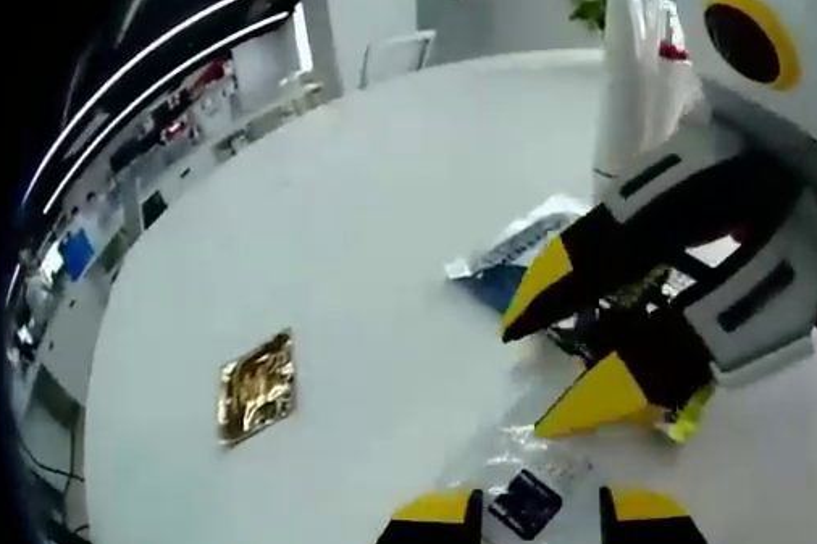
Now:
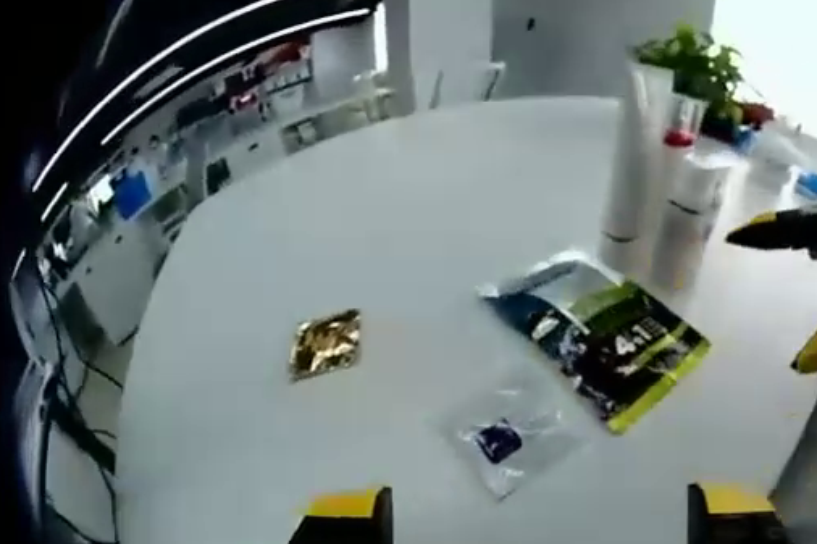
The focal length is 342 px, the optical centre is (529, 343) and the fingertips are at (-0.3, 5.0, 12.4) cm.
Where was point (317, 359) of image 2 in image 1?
[249, 412]
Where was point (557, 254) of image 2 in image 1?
[539, 207]
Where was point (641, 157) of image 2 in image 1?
[637, 75]
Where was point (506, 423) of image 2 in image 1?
[530, 477]
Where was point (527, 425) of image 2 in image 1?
[557, 477]
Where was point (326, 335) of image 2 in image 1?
[254, 375]
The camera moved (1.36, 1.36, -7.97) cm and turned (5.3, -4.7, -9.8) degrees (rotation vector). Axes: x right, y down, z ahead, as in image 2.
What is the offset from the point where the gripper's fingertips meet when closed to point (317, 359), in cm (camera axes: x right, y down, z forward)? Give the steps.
Same point in image 1: (249, 412)
Lens distortion: too large to triangulate
Depth by eye ≈ 23.6 cm
Right of the camera ≈ -17.1 cm
Down from the camera ≈ 1.3 cm
From the fingertips = (right, down, depth) - fingertips = (-17.1, 1.3, 23.6) - (-0.3, 5.0, 12.4) = (-16.8, -3.7, 11.2) cm
Would the fingertips close on that exact spot? no
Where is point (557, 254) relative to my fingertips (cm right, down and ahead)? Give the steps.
Same point in image 1: (539, 207)
Lens distortion: small
Without the rotation = (539, 207) rotated by (-5.3, 4.7, 9.8) degrees = (586, 247)
Shift in x = 586 - 557 = 29 px
Pixels from centre = 586 - 529 = 57 px
Depth = (focal length · move right - pixels from centre · move ahead) / shift = (342 · 1.36 - 57 · (-7.97)) / 29 = (465.12 - (-454.29)) / 29 = 919.41 / 29 = 31.7 cm
Right of the camera ≈ 2.7 cm
Down from the camera ≈ -8.5 cm
From the fingertips = (right, down, depth) - fingertips = (2.7, -8.5, 31.7) - (-0.3, 5.0, 12.4) = (3.0, -13.5, 19.3) cm
Would the fingertips close on that exact spot? no
